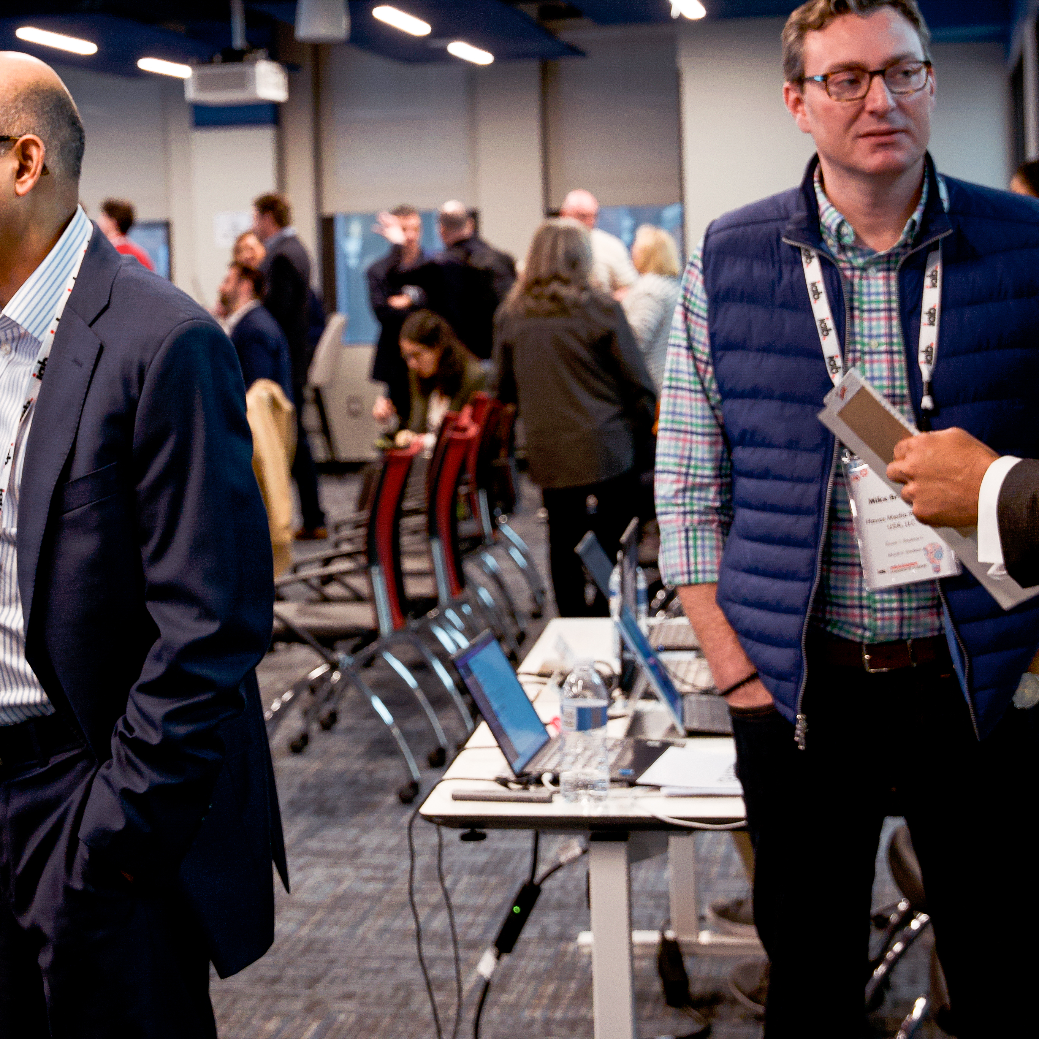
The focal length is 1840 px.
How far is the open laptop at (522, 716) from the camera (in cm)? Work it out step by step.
Opposite edges: (453, 664), (638, 778)
Actual size ≈ 35.1 cm
Apparent size = √((638 - 453)² + (778 - 664)²) = 217 px
Depth = focal length · actual size / apparent size = 1840 · 35.1 / 217 = 297.6 cm
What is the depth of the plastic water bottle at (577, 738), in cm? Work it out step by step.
Opposite edges: (585, 659), (585, 802)
Actual size ≈ 23.5 cm
Apparent size = 802 - 659 = 143 px
Depth = focal length · actual size / apparent size = 1840 · 23.5 / 143 = 302.4 cm
